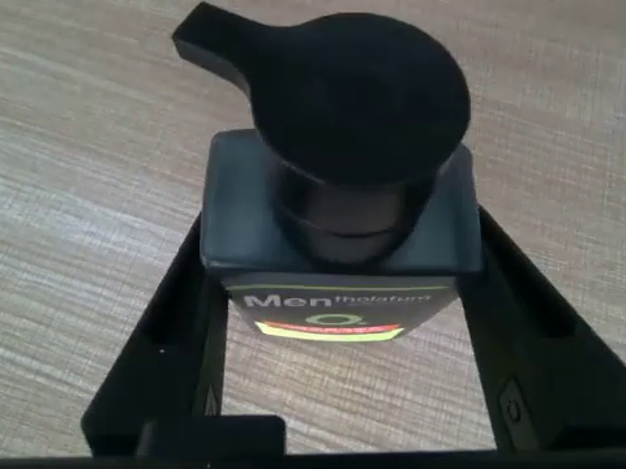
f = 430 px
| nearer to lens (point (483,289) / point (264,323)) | Point (483,289). |
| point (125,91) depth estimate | 22.2 centimeters. |
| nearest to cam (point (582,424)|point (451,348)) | Point (582,424). |
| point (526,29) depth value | 25.1 centimeters. |
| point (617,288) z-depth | 19.8 centimeters. |
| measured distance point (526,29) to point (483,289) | 22.1 centimeters. |
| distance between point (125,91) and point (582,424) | 23.5 centimeters. |
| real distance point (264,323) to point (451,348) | 9.7 centimeters. |
